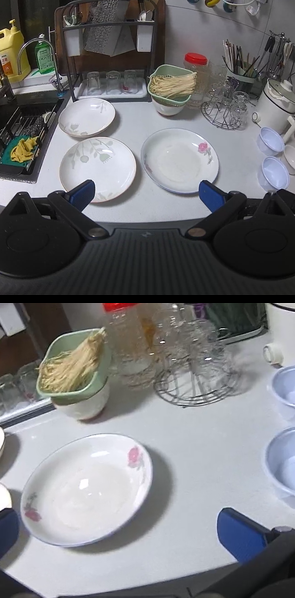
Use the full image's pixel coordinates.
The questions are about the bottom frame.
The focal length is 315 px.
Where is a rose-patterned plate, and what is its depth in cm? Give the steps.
Location: (88, 488)
Edges: (28, 531), (146, 450)
Span in the image = √((146 - 28)² + (531 - 450)²) = 143 px
Real span ≈ 20.2 cm
Depth = focal length × real span / span in the image = 315 × 20.2 / 143 = 44.5 cm
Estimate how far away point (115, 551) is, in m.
0.38
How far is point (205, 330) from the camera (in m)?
0.47
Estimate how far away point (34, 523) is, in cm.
42.0
